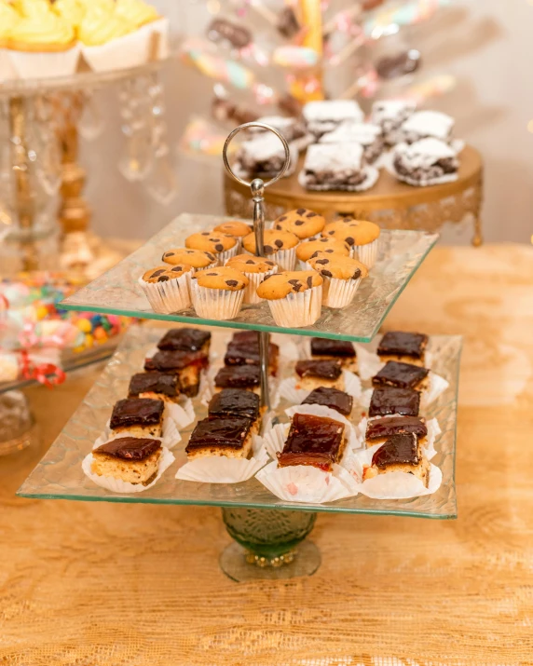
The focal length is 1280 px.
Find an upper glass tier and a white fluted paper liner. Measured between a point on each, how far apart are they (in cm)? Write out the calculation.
Upper glass tier: pixel (260, 317), depth ~ 91.5 cm
White fluted paper liner: pixel (307, 482), depth ~ 91.7 cm
Gap in the image plane ~ 12.4 cm
Depth gap = 91.7 - 91.5 = 0.2 cm
Total distance = sqrt(gap in the image plane**2 + depth gap**2) = sqrt(12.4**2 + 0.2**2) = 12.4 cm
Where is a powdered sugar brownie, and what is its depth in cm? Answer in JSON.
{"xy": [336, 169], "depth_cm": 125.3}
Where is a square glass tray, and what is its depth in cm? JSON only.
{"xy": [245, 494], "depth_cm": 92.3}
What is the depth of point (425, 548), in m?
1.06
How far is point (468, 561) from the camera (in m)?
1.04
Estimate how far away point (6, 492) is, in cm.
114.9
